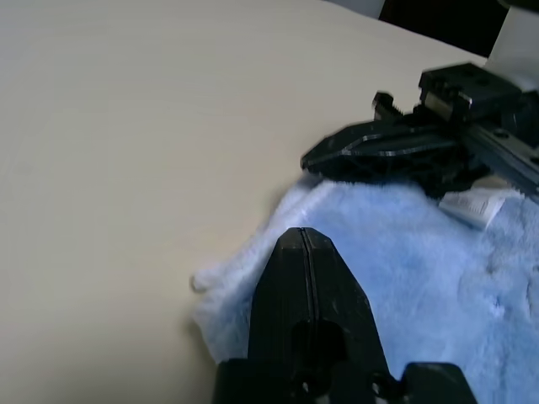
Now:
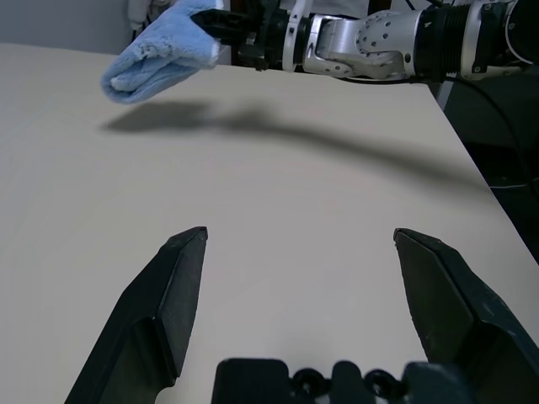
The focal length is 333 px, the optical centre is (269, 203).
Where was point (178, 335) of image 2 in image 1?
on the gripper
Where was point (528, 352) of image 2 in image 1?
on the gripper
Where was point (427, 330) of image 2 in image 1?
on the gripper
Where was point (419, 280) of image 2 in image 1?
on the gripper
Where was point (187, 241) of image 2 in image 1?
on the gripper
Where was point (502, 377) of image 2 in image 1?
on the gripper
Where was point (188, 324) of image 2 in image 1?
on the gripper
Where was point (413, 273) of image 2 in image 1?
on the gripper
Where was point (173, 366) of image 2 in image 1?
on the gripper
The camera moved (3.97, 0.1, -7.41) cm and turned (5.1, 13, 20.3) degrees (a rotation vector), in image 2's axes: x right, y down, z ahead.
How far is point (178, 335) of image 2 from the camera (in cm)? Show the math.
Same point in image 1: it moves with the camera, so can't triangulate
Depth ≈ 8.4 cm
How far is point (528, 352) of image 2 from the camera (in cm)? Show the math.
Same point in image 1: it moves with the camera, so can't triangulate
Depth ≈ 6.2 cm
